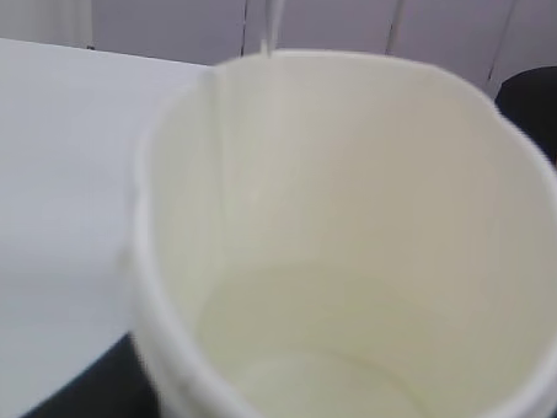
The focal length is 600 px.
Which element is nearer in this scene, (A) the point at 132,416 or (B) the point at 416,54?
(A) the point at 132,416

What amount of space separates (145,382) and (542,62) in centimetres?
198.0

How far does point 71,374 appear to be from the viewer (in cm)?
25.1

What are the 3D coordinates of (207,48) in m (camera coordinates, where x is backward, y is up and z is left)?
(-1.569, 0.419, 0.186)

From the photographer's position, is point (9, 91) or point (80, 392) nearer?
point (80, 392)

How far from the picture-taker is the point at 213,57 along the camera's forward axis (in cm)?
158.6

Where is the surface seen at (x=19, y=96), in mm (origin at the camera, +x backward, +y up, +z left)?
(-445, 82, 187)

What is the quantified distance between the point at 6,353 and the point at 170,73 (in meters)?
0.31

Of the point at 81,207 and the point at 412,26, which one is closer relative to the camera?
the point at 81,207

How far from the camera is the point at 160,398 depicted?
0.288ft

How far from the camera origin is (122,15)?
148.8 centimetres

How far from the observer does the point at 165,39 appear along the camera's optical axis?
60.59 inches

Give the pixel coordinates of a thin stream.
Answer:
(272, 10)

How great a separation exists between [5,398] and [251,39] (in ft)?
4.67

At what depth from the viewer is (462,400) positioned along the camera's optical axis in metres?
0.09

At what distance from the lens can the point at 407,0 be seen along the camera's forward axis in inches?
63.78

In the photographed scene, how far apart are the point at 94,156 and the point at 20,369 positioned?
0.17m

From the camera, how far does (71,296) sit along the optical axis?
0.941 ft
